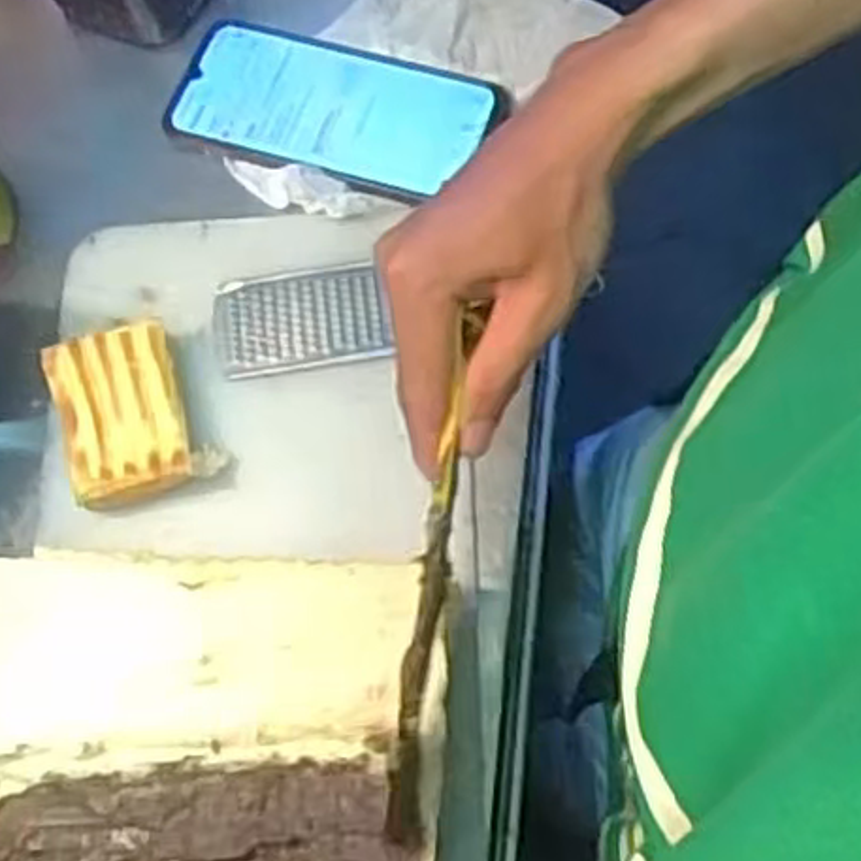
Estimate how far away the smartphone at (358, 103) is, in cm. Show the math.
Edge pixels: (182, 75), (478, 150)
Physical size parallel to the image plane ~ 16.0 cm
Size in pixels = sqrt((478 - 182)**2 + (150 - 75)**2) = 305 px
Focal length ~ 1240 px
Depth = focal length * physical size / size in pixels = 1240 * 16.0 / 305 = 65.0 cm
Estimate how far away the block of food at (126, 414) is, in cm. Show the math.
Edge pixels: (100, 329), (140, 500)
Physical size parallel to the image plane ~ 7.9 cm
Size in pixels = sqrt((140 - 100)**2 + (500 - 329)**2) = 176 px
Depth = focal length * physical size / size in pixels = 1240 * 7.9 / 176 = 55.7 cm
